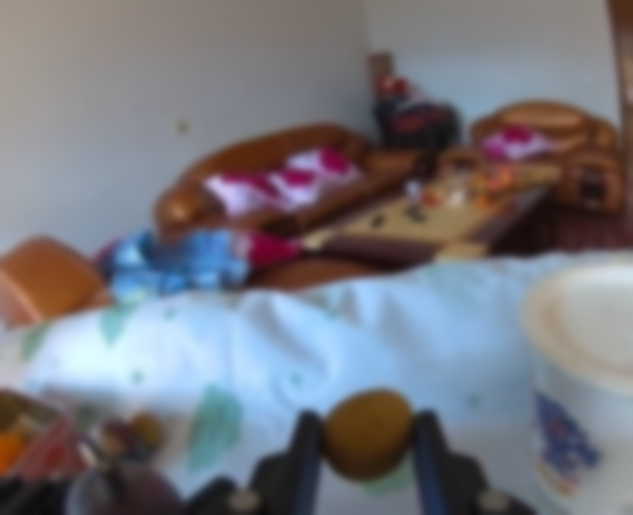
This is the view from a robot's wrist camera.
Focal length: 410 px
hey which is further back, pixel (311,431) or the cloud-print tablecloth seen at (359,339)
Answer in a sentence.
Of the pair pixel (311,431) and the cloud-print tablecloth seen at (359,339), the one farther out is the cloud-print tablecloth seen at (359,339).
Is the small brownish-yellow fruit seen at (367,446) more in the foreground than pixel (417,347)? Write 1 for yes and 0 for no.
1
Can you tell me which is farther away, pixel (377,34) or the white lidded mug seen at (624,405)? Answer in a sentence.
Comparing pixel (377,34) with the white lidded mug seen at (624,405), the object at greater depth is pixel (377,34).
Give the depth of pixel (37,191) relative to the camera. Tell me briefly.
Pixel (37,191) is at a depth of 2.067 m.
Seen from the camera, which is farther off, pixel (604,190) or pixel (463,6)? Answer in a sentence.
Out of pixel (604,190) and pixel (463,6), the one further from the camera is pixel (463,6).
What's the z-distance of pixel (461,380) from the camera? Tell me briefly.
In camera coordinates, pixel (461,380) has a depth of 0.225 m.
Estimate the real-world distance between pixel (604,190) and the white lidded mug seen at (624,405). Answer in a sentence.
Measured in 3D, the distance from pixel (604,190) to the white lidded mug seen at (624,405) is 3.076 m.
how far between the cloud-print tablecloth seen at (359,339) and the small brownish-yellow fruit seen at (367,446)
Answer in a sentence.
The segment joining the cloud-print tablecloth seen at (359,339) and the small brownish-yellow fruit seen at (367,446) has a length of 0.155 m.
